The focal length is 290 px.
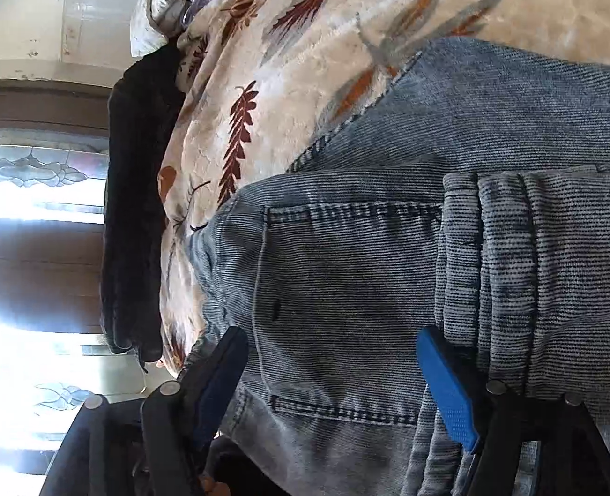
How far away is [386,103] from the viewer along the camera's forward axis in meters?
0.123

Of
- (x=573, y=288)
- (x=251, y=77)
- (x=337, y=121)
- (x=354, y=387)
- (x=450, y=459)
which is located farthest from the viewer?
(x=251, y=77)

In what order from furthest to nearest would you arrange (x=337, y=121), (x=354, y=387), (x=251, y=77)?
(x=251, y=77), (x=337, y=121), (x=354, y=387)

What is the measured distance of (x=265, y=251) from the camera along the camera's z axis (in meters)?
0.156

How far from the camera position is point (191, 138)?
1.162 feet

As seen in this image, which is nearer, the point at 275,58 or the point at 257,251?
the point at 257,251

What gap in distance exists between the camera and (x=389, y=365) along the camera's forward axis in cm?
11.0

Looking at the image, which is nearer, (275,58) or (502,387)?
(502,387)

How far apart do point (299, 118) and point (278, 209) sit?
9.5 centimetres

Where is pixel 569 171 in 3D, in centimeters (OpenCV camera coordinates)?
(8.6, -2.6, 6.2)

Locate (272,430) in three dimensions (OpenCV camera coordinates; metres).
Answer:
(-0.021, 0.109, 0.147)

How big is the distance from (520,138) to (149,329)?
23.75 inches

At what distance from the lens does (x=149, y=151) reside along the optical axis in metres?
0.495

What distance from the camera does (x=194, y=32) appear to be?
46.7cm

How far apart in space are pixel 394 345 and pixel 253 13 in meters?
0.491

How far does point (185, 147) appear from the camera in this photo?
36.4 centimetres

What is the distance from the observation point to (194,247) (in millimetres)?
250

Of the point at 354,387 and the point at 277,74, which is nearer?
the point at 354,387

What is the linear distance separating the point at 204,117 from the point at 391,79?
0.290m

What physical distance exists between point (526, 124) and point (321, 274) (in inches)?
4.30

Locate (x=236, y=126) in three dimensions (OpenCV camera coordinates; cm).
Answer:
(-7.8, -13.4, 29.6)

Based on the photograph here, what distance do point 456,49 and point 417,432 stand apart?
0.161 m

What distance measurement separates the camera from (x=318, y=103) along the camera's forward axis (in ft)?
0.629
